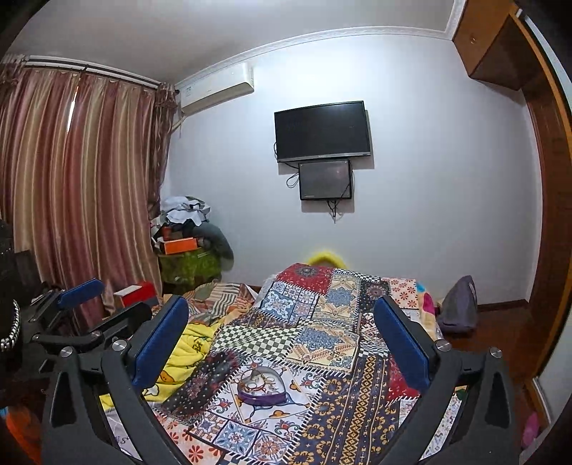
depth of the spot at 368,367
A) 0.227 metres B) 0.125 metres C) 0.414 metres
C
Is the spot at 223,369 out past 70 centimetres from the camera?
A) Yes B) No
B
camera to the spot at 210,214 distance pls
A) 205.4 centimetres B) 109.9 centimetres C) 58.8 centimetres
A
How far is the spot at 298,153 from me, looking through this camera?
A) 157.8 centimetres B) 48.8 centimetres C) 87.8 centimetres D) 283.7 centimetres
A
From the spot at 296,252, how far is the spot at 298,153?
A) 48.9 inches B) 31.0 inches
B
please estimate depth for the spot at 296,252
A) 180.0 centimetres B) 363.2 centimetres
A
